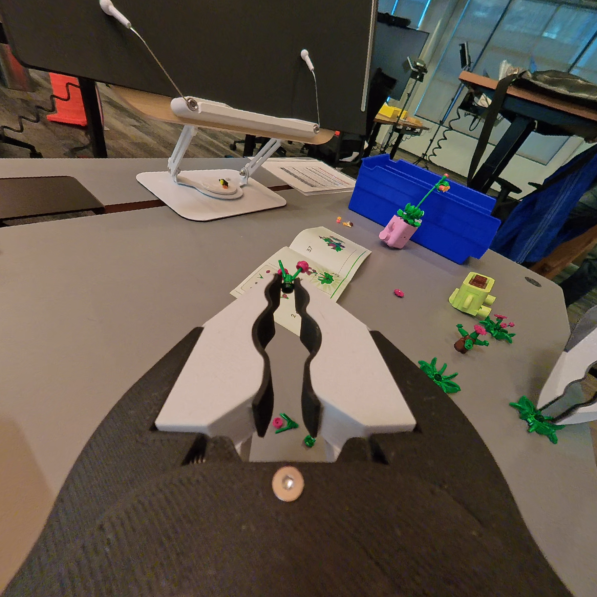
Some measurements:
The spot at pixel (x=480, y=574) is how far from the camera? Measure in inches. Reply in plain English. It's 1.6 in away.
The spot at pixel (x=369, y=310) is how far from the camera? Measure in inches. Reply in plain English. It's 13.5 in away.
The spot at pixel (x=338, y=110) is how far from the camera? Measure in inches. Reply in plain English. It's 17.3 in away.
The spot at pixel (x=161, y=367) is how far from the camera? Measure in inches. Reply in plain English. It's 3.1 in away.
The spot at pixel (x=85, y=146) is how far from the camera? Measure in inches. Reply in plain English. It's 77.0 in away.
